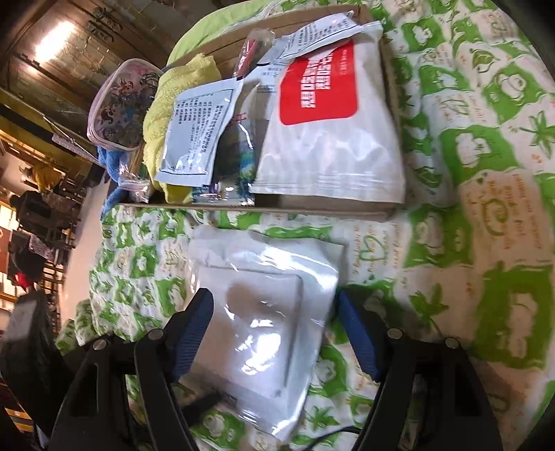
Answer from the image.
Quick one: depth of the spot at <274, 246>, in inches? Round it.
5 in
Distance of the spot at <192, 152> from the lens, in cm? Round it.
13 cm
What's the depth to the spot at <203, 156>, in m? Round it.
0.13 m
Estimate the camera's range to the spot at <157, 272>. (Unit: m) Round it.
0.18 m
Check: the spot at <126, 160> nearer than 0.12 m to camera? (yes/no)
No
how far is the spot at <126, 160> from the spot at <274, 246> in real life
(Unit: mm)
167 mm
